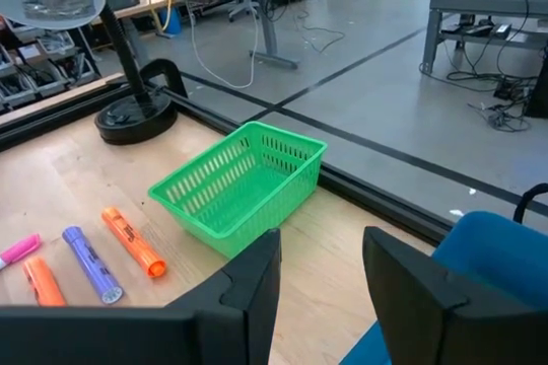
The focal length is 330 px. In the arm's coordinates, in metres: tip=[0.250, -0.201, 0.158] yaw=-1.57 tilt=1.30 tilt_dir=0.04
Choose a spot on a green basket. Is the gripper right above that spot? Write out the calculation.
Green basket: pixel (241, 188)
Spot straight below the gripper: below the picture
Offset right in the picture ≈ -0.089 m
Offset up in the picture ≈ 0.231 m
Picture right, in the arm's axes = (cos(yaw), sin(yaw)) = (cos(-1.57), sin(-1.57)) = (0.001, -1.000)
Picture up, in the arm's axes = (-sin(yaw), cos(yaw)) = (1.000, 0.001)
Move = offset right × picture right + offset up × picture up = -0.089 × (0.001, -1.000) + 0.231 × (1.000, 0.001) = (0.231, 0.089) m
Goal = tip + move = (0.250, -0.201) + (0.231, 0.089) = (0.481, -0.112) m
Length of the move = √(0.231² + 0.089²) = 0.248 m
Lined up (within 0.02 m)? 0.248 ≥ 0.02, so no
